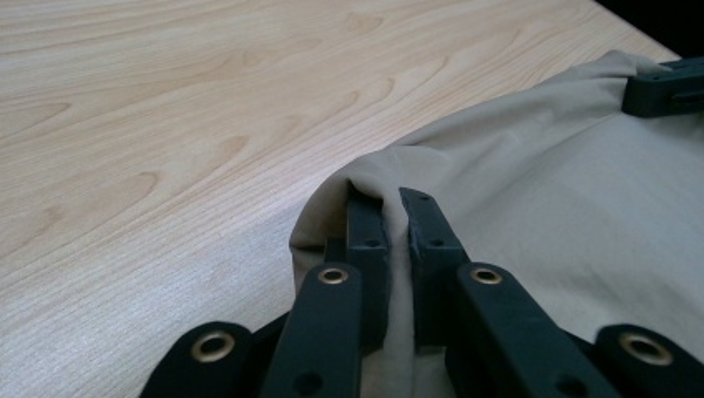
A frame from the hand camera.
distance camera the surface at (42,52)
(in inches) 8.0in
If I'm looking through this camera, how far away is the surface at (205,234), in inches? 6.6in
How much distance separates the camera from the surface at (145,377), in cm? 13.3cm
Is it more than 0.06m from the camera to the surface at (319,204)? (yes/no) yes
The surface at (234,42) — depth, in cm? 24.5cm
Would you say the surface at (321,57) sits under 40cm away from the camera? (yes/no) yes
